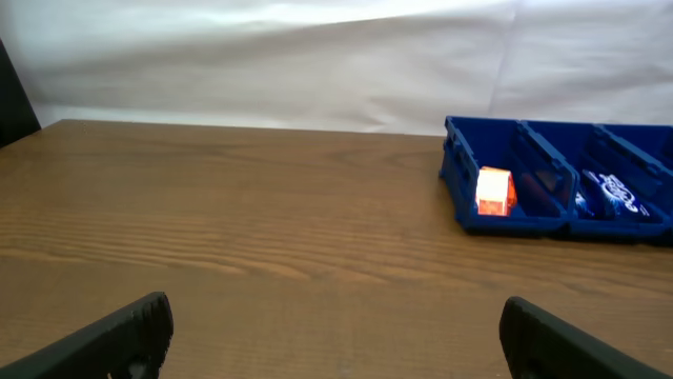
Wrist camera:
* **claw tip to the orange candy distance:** 0.33 meters
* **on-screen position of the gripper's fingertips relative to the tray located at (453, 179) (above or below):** Below
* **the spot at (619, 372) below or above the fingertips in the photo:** Below
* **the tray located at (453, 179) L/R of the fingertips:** Right
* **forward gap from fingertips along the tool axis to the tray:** 0.32 meters
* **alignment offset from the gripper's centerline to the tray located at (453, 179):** Right by 0.13 meters, down by 0.10 meters
